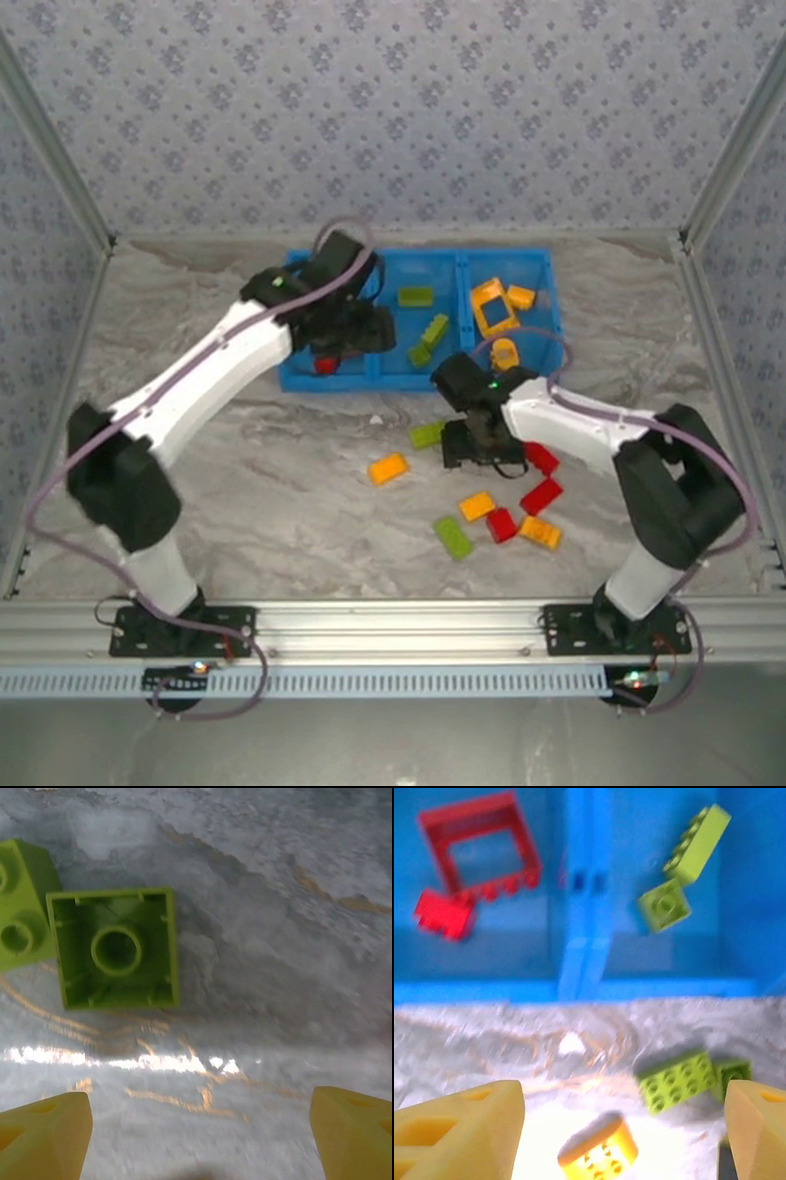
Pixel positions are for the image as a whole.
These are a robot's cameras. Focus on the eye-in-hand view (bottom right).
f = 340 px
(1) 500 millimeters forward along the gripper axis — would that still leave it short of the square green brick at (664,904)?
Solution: No.
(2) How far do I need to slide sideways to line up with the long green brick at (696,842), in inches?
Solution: Right: 2.3 inches.
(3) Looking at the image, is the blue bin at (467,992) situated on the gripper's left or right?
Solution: Left.
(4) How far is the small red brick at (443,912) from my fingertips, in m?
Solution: 0.190 meters.
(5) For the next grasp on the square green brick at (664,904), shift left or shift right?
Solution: Right.
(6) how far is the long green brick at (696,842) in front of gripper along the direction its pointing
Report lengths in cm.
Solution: 22.0 centimeters.
